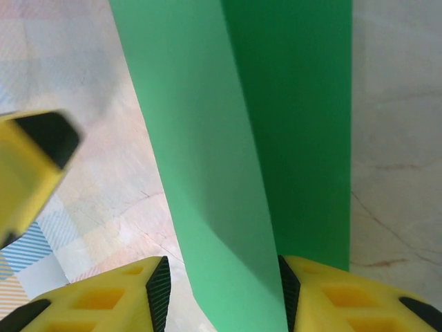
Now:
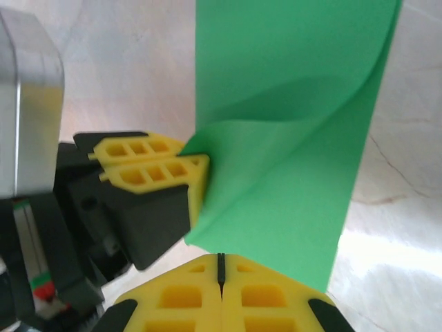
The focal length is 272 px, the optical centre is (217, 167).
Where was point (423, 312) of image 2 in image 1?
out of view
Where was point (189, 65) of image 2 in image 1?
[135, 109]
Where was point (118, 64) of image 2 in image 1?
[76, 111]
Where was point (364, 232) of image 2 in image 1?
hidden
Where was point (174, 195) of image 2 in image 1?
moved
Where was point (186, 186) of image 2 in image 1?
moved
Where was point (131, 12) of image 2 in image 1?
[71, 56]
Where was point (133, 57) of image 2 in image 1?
[86, 103]
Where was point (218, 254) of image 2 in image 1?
on the gripper
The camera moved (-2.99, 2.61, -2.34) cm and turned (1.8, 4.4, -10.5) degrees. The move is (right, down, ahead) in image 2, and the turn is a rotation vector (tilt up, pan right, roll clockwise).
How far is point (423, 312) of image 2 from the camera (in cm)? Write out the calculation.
Match in image 1: out of view, so can't triangulate
Depth ≈ 10.7 cm
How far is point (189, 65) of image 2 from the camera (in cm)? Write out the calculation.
Match in image 1: (135, 109)
Lens distortion: small
Corrected for the turn = (135, 109) rotated by (-1.8, -4.4, 10.5) degrees = (124, 100)
Shift in x = 124 − 189 = -65 px
Pixels from centre = 124 − 217 = -93 px
Depth = (focal length × move right − pixels from centre × move ahead) / shift = (272 × (-2.99) − (-93) × (-2.34)) / (-65) = (-813.28 − 217.62) / (-65) = -1030.9 / (-65) = 15.9 cm
